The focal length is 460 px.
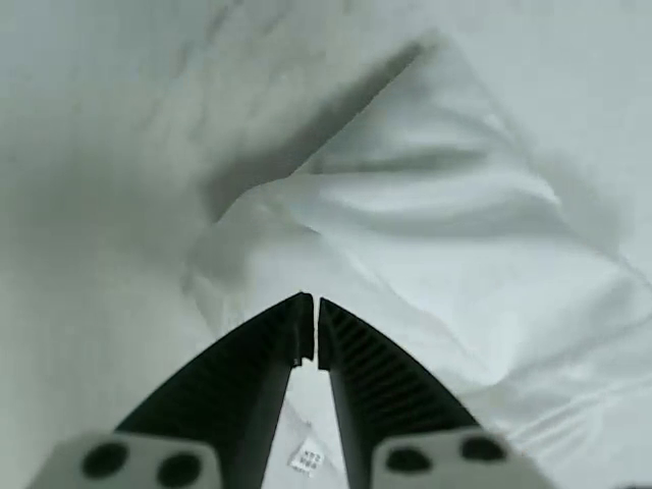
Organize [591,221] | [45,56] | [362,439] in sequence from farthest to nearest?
[591,221] → [45,56] → [362,439]

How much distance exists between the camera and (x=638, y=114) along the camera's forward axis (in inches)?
7.64

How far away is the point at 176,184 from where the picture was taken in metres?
0.192

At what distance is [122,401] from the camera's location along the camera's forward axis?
0.702ft

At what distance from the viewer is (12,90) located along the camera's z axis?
18.1cm

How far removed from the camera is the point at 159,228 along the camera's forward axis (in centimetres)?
19.6

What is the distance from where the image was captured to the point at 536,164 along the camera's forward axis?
7.75 inches

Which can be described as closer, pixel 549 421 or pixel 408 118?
pixel 408 118

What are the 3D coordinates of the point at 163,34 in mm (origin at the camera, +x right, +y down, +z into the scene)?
(-67, -82, 179)

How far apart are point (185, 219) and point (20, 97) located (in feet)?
0.258

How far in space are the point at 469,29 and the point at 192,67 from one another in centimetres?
11.1

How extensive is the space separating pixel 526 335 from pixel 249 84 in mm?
166

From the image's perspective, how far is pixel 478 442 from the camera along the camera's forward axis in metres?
0.076

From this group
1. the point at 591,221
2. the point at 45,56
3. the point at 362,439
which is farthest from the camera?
the point at 591,221

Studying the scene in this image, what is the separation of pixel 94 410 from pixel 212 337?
66mm

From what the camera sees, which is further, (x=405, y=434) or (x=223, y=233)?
(x=223, y=233)

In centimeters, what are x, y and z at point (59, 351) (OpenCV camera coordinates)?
(-12.4, 4.8, 20.7)

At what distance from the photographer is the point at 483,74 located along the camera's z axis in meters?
0.188

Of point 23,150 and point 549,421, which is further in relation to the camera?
point 549,421

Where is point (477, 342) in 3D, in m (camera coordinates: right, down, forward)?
(0.066, 0.046, 0.215)

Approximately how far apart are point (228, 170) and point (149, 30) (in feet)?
0.198

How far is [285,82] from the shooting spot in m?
0.185

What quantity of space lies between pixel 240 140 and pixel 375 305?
9.3 centimetres
